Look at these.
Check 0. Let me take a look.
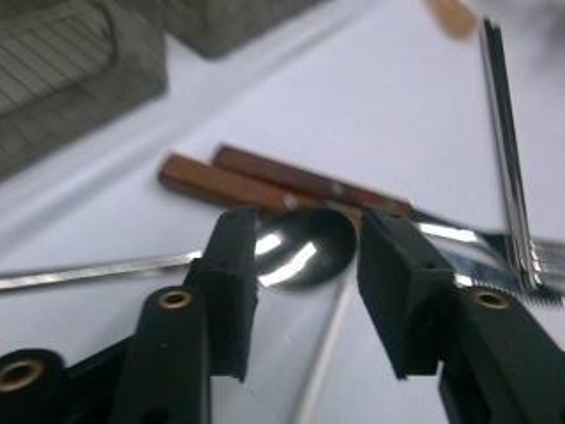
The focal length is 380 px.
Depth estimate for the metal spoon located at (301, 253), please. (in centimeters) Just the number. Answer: 15.8
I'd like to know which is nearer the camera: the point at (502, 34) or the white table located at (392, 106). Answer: white table located at (392, 106)
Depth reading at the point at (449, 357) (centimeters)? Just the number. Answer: 7.1
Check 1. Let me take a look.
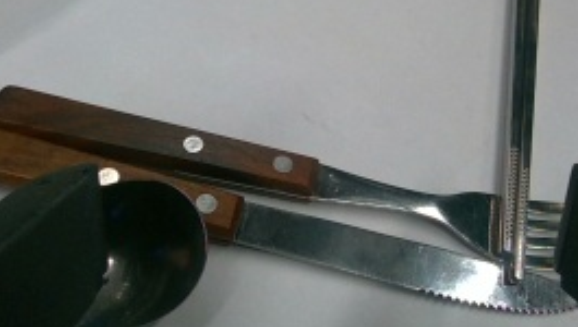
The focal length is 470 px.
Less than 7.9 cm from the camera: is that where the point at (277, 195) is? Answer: No.
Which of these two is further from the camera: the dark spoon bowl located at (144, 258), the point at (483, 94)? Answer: point at (483, 94)
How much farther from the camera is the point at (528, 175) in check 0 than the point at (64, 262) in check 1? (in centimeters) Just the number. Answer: 15.1
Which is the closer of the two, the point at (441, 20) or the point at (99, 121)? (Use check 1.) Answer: point at (99, 121)
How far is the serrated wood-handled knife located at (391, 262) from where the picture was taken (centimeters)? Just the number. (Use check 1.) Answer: 13.3
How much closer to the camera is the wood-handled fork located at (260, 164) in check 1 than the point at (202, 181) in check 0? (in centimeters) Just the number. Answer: 3.2
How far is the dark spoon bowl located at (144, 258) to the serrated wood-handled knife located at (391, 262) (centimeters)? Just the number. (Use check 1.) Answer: 6.6
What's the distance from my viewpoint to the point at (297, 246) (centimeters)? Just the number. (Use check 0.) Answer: 15.9
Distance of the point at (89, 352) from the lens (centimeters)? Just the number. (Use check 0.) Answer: 13.3
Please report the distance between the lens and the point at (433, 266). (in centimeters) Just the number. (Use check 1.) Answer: 13.3
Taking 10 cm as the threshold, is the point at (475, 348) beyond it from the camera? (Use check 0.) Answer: No.
